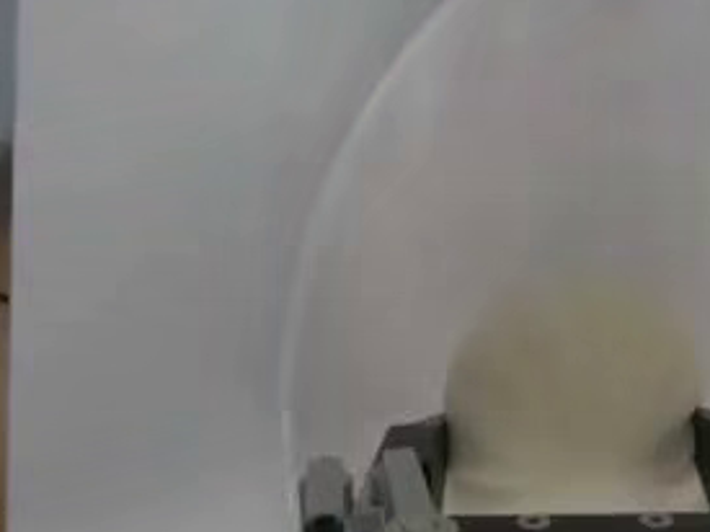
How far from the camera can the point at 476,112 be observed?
24.3cm

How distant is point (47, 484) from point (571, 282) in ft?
0.531

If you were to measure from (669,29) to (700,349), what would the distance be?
10.1 centimetres

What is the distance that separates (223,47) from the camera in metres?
0.264

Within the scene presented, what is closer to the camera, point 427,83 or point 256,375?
point 427,83

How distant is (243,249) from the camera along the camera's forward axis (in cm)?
26.4

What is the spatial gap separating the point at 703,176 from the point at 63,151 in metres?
0.191

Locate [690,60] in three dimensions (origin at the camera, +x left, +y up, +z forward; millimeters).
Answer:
(-104, 64, 249)

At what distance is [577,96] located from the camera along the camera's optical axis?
0.248 metres

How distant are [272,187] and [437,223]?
0.052m

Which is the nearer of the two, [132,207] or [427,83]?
[427,83]

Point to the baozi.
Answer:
[569, 370]

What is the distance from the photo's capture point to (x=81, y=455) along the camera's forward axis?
266mm

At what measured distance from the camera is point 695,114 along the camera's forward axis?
0.826 feet

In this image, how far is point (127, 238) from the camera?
0.868 ft

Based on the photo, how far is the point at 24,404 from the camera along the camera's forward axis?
0.872 feet

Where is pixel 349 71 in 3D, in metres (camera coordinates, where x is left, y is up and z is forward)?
(0.001, 0.059, 0.263)
